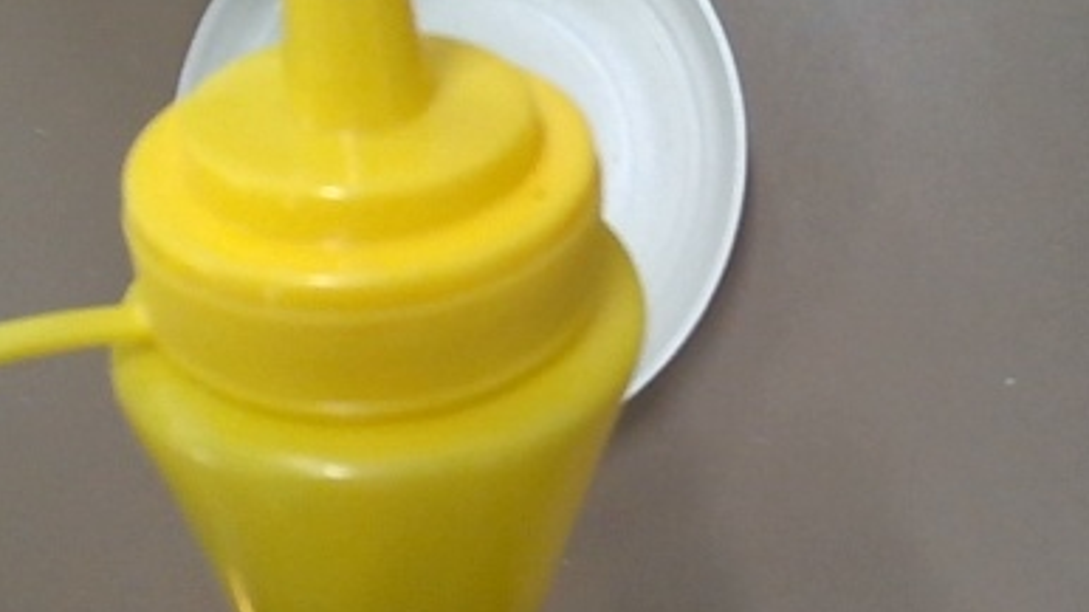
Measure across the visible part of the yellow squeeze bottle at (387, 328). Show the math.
Real span ≈ 3.8 cm
Endpoints: (142, 441), (607, 229)
Span in pixels = √((607 − 142)² + (441 − 229)²) = 511 px
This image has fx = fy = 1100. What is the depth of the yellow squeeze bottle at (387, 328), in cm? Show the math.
Distance = focal length × real span / span in pixels = 1100 × 3.8 / 511 = 8.2 cm
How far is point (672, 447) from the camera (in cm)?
36.9
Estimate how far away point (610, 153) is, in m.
0.360
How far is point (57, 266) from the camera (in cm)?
42.1
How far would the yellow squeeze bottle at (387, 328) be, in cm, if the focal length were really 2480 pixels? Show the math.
Distance = focal length × real span / span in pixels = 2480 × 3.8 / 511 = 18.4 cm
